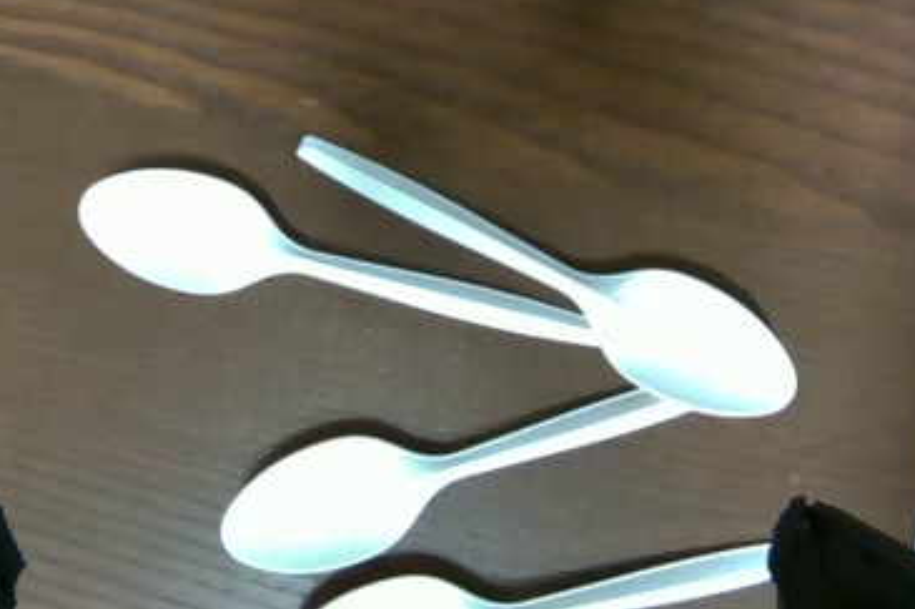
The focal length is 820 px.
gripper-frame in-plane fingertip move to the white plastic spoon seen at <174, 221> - 66 millimeters left and 31 millimeters down.
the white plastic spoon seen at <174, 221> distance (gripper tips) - 182 millimeters.
